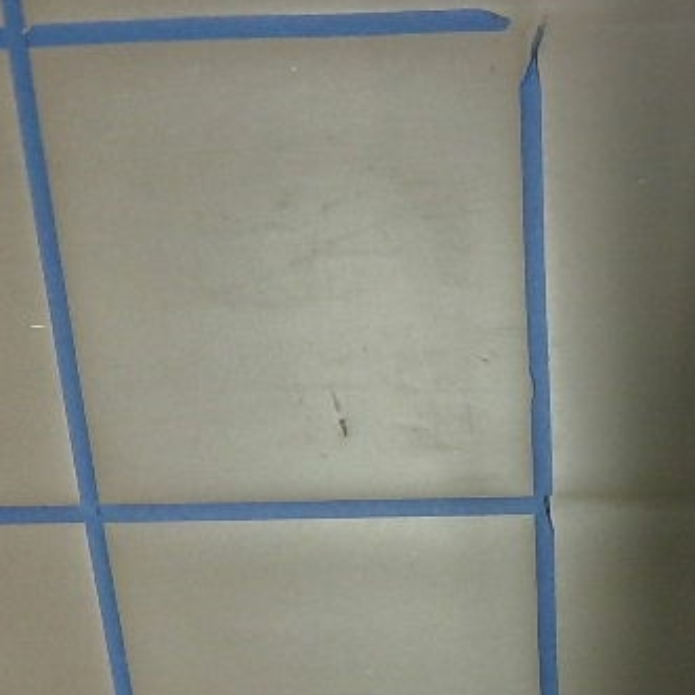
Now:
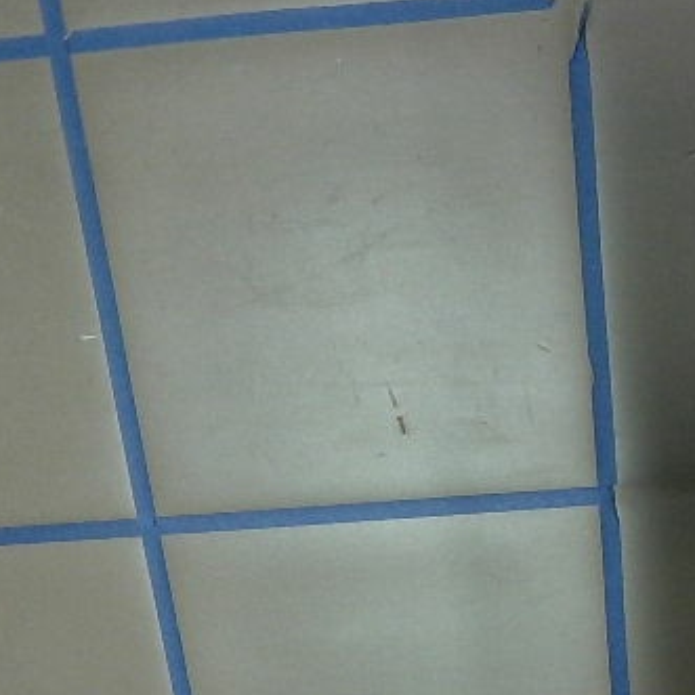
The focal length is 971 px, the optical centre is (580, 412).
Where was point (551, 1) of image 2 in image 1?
[505, 23]
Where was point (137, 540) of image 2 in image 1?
[80, 526]
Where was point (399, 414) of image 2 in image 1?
[342, 417]
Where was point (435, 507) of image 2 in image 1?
[374, 508]
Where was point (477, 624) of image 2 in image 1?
[412, 624]
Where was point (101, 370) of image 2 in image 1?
[50, 360]
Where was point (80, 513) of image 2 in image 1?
[25, 498]
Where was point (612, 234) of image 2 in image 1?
[556, 252]
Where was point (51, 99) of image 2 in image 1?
[7, 91]
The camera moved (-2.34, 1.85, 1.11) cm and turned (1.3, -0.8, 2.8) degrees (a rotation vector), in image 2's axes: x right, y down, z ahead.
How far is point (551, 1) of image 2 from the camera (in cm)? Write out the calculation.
Same point in image 1: (505, 23)
Lens distortion: small
Without the rotation = (505, 23) rotated by (-1.3, 0.8, -2.8) degrees = (501, 52)
Shift in y = 52 - 1 = 51 px
Pixels from centre = 52 - 412 = -360 px
Depth = (focal length × move down - pixels from centre × move ahead) / shift = (971 × 1.85 - (-360) × 1.11) / 51 = (1796.35 - (-399.6)) / 51 = 2195.95 / 51 = 43.1 cm
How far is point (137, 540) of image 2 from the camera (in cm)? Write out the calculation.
Same point in image 1: (80, 526)
Lens distortion: small
Without the rotation = (80, 526) rotated by (-1.3, 0.8, -2.8) degrees = (102, 571)
Shift in x = 102 - 137 = -35 px
Pixels from centre = 102 - 580 = -478 px
Depth = (focal length × move right - pixels from centre × move ahead) / shift = (971 × (-2.34) - (-478) × 1.11) / (-35) = (-2272.14 - (-530.58)) / (-35) = -1741.56 / (-35) = 49.8 cm
